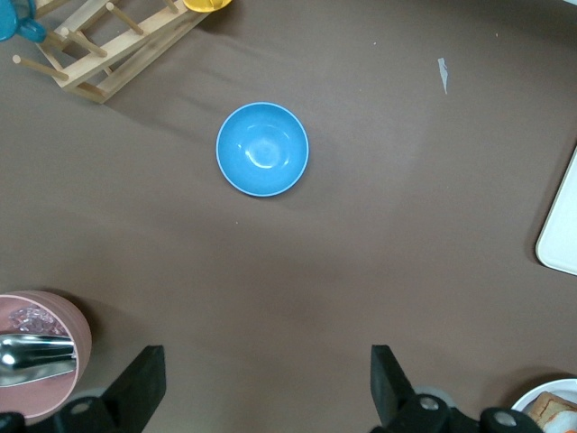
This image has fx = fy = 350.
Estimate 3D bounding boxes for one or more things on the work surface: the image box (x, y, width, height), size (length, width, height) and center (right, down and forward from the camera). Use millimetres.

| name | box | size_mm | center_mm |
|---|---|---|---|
| blue bowl | [216, 102, 92, 95] | [133, 131, 46] | [-37, -100, 535] |

